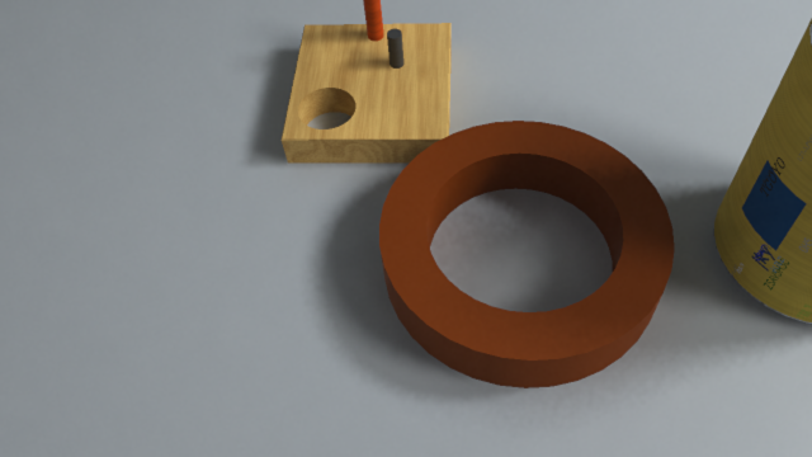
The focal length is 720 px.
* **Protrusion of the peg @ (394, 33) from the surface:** 1.8cm
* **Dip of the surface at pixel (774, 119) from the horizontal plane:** 90 deg
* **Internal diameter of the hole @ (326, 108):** 2.7cm
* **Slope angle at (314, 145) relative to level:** 88 deg
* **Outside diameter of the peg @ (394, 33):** 0.7cm
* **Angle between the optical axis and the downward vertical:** 36 deg
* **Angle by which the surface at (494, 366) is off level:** 90 deg
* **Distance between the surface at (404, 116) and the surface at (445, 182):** 5.0cm
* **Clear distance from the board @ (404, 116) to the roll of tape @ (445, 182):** 0.4cm
